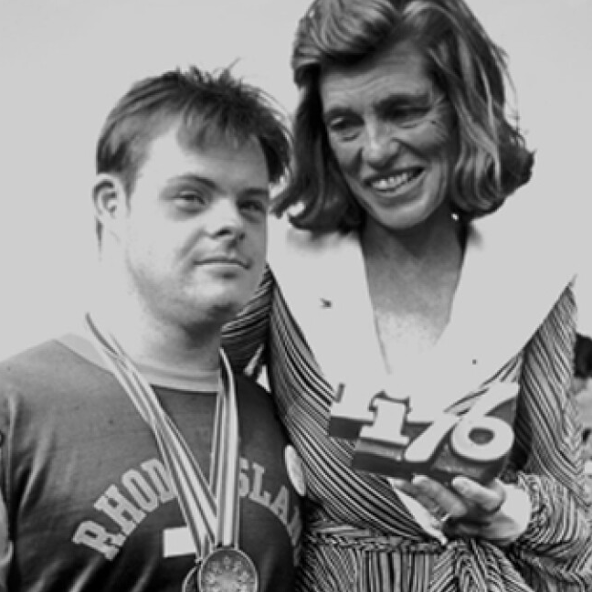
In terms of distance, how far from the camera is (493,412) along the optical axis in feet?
3.71

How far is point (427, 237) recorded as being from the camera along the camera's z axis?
1.44 meters

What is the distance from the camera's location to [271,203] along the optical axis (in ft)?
4.87

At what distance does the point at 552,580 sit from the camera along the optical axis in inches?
52.3

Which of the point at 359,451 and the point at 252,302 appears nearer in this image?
the point at 359,451

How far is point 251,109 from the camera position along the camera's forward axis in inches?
52.1

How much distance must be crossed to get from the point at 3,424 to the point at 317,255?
1.67 ft

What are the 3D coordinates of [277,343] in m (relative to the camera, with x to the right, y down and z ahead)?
(-0.02, 0.06, 1.40)

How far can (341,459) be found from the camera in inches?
51.0

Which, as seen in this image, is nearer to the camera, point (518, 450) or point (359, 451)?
point (359, 451)

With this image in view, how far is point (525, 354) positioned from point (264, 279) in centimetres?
34

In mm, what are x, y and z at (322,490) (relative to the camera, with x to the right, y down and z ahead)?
(30, 227, 1294)

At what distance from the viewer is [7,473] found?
3.51 feet

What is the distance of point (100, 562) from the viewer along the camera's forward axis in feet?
3.53

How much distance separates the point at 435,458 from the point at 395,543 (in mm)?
229

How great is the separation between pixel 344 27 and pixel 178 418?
515mm

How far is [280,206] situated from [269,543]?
49 centimetres

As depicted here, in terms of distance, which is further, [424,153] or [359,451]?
[424,153]

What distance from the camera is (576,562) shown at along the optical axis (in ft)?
4.39

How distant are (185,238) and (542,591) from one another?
23.8 inches

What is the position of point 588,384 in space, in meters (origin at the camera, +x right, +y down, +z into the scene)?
(0.85, 0.26, 3.21)
